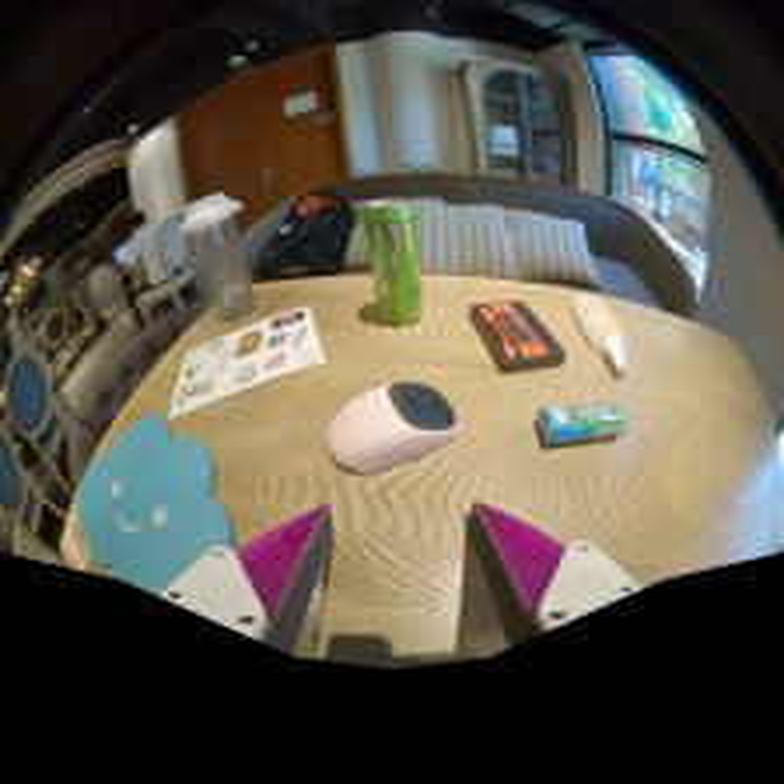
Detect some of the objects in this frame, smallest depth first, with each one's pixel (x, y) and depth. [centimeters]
- green gum pack: [558, 425], 21.8 cm
- pink computer mouse: [400, 421], 22.7 cm
- green beverage can: [390, 225], 28.3 cm
- clear plastic cup: [208, 229], 32.9 cm
- white sticker sheet: [285, 344], 37.2 cm
- striped pillow: [551, 250], 88.5 cm
- gray sofa: [635, 264], 90.0 cm
- striped pillow: [453, 239], 97.0 cm
- black backpack: [313, 236], 109.7 cm
- striped pillow: [358, 253], 110.7 cm
- blue chair: [166, 246], 174.5 cm

